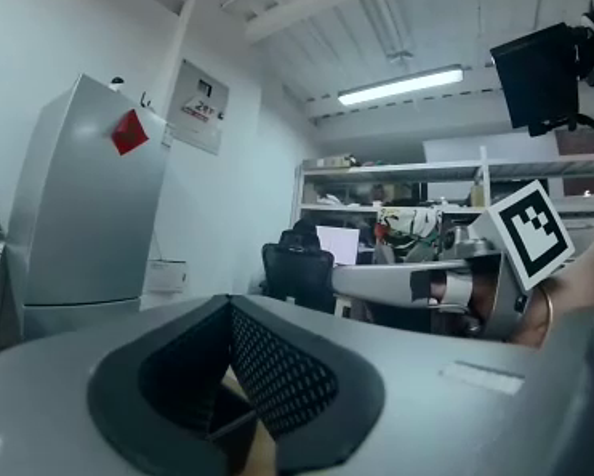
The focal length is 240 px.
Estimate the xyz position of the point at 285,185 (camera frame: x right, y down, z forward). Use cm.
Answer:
(-12.3, -63.7, 291.7)

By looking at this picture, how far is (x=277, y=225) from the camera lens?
2863mm

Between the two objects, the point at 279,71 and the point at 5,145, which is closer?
the point at 5,145

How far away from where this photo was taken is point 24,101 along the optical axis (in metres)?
0.609

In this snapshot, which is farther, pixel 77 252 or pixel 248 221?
pixel 248 221

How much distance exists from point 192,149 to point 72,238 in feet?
3.397

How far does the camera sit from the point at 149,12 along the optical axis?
1060mm

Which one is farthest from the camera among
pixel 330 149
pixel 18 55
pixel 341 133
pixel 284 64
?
pixel 330 149

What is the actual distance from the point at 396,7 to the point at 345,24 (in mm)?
486

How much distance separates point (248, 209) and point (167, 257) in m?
1.091

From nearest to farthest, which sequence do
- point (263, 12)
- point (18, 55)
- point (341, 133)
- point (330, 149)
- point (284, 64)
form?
point (18, 55) < point (263, 12) < point (284, 64) < point (341, 133) < point (330, 149)

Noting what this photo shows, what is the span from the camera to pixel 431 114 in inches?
114.08

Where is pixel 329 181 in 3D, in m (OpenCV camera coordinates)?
(0.440, -0.728, 3.215)

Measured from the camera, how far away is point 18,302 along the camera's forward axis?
1.627ft

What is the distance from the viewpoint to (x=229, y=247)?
190.1cm

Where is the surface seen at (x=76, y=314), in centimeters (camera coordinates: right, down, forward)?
(-78.0, 33.9, 66.7)

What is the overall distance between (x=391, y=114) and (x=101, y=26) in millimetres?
3497

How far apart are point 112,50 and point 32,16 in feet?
1.868

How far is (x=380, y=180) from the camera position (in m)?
3.035

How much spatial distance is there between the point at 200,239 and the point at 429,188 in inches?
211.13

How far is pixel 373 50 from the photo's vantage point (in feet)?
6.684

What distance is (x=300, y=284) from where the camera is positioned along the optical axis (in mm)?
1776

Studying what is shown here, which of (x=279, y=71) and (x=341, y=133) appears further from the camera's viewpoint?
(x=341, y=133)
